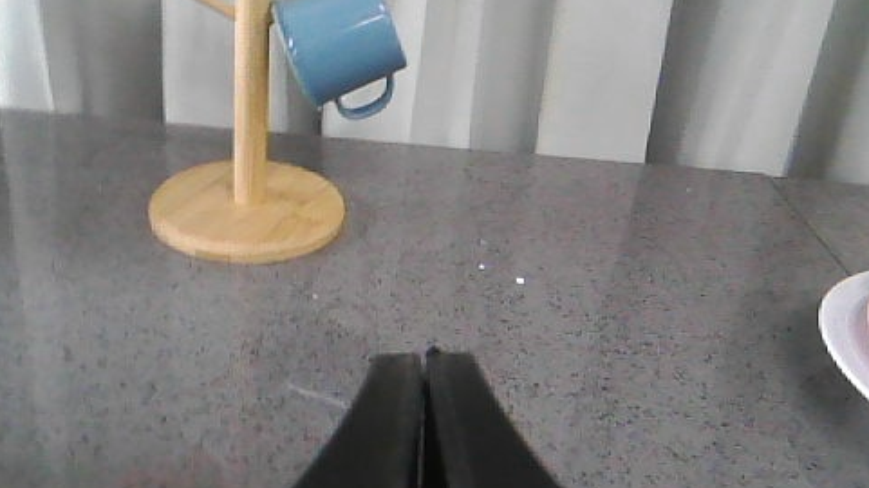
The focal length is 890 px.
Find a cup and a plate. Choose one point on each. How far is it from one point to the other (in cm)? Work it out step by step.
Cup: at (340, 38), depth ~ 54.4 cm
Plate: at (846, 333), depth ~ 49.3 cm
Difference across the image ~ 33.1 cm
Depth difference = 54.4 - 49.3 = 5.1 cm
Distance = sqrt(difference across the image**2 + depth difference**2) = sqrt(33.1**2 + 5.1**2) = 33.5 cm
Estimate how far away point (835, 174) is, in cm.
80.4
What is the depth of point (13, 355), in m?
0.46
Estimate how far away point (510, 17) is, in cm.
73.2
